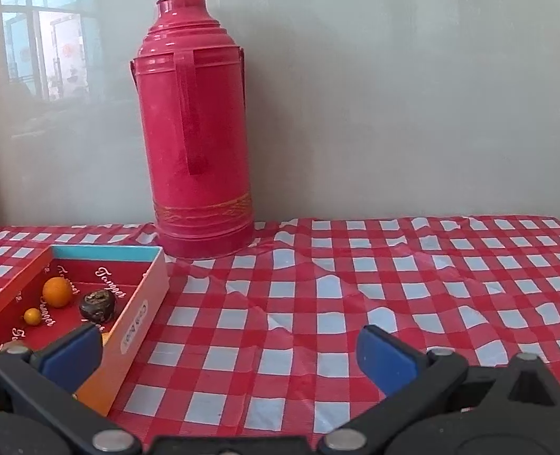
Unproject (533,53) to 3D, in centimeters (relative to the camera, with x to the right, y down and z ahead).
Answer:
(44.6, -29.7, 52.6)

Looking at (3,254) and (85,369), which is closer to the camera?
(85,369)

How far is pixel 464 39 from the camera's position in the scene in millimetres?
534

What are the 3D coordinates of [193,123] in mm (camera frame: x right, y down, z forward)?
(-101, -124, 448)

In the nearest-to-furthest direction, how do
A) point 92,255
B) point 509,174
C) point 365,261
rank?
point 92,255 < point 365,261 < point 509,174

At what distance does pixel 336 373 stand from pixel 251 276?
7.55 inches

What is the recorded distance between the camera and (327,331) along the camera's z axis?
39.2cm

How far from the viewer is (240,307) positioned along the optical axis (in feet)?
1.431

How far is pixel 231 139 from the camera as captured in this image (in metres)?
0.502

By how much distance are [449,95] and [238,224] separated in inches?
15.63

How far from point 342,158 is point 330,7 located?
0.799 ft

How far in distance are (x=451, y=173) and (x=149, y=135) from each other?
0.484 m

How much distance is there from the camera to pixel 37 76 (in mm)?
584

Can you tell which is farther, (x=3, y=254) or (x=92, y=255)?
(x=3, y=254)

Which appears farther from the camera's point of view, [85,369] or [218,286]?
[218,286]

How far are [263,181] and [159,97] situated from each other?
24.6cm

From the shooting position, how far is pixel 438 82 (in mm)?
566

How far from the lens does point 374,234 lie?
0.585 m

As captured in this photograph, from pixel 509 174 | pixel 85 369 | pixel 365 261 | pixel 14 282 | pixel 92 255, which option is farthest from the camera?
pixel 509 174

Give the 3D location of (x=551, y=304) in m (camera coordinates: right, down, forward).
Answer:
(0.341, 0.091, 0.396)

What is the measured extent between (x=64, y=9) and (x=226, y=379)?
64.7 cm

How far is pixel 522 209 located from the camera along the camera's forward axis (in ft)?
2.082

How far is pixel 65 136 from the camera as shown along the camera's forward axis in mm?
629
